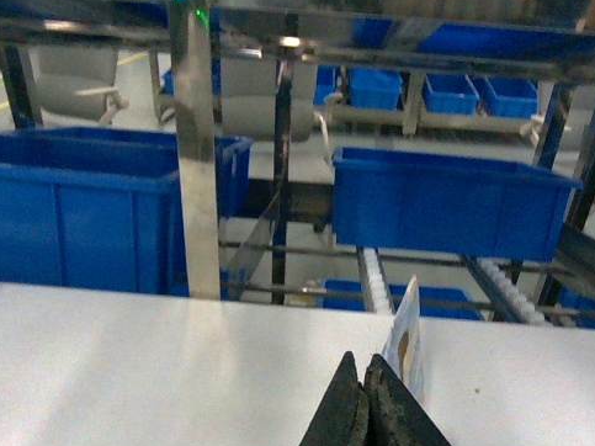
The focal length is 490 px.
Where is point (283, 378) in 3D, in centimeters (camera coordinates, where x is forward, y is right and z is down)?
(47.1, -1.2, 15.1)

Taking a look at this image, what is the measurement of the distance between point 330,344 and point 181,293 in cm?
26.7

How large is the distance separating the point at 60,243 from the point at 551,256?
84.5 centimetres

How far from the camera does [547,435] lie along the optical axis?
0.412m

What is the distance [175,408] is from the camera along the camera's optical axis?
43.4cm

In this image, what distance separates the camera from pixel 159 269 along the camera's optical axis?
64.5 cm

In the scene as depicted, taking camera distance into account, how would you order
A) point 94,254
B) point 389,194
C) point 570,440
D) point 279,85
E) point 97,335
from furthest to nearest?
point 279,85
point 389,194
point 94,254
point 97,335
point 570,440

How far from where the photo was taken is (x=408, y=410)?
0.257 feet

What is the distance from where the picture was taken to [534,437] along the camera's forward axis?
40.9 cm

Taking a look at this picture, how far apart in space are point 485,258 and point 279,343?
1.948 ft

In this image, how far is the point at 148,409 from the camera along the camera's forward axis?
0.432 metres

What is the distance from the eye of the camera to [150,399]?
44.3 centimetres

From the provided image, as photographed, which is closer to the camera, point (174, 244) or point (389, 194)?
point (174, 244)

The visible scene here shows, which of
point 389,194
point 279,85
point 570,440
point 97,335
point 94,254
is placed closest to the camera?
point 570,440

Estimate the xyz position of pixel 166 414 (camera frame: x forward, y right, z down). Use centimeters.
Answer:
(42.8, -11.4, 16.8)

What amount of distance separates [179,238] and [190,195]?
0.167 m

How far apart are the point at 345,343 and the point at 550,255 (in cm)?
60.8

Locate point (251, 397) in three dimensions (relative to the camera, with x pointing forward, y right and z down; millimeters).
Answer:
(448, -41, 161)

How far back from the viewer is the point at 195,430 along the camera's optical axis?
0.413 metres

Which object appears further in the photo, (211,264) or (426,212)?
(426,212)

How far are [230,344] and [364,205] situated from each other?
0.498m

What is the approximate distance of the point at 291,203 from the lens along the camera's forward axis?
4.103 feet

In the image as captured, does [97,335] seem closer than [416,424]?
No
